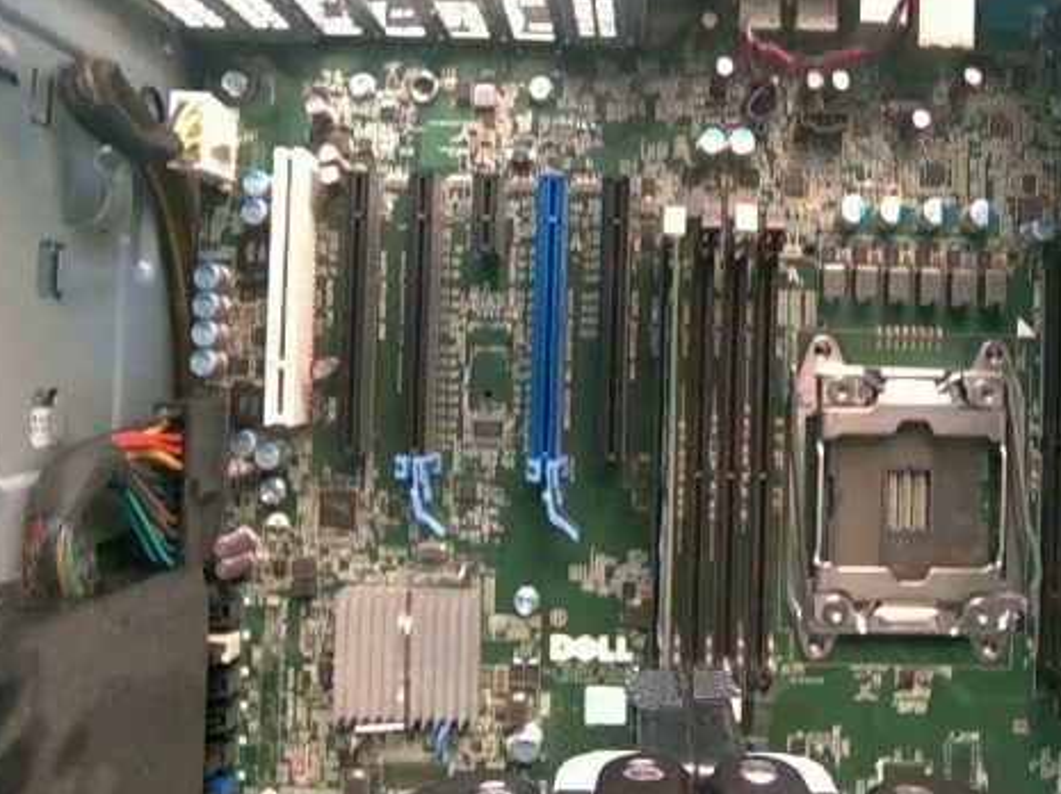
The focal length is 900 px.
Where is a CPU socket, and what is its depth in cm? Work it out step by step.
Location: (906, 546)
Edges: (908, 368), (908, 633)
Size in the image = 633 − 368 = 265 px
Physical size ≈ 8.4 cm
Distance = focal length × physical size ÷ size in the image = 900 × 8.4 ÷ 265 = 28.5 cm
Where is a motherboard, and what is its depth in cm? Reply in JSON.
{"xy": [683, 354], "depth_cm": 29.0}
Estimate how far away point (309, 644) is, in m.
0.288
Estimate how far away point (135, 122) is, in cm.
23.7
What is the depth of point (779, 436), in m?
0.290
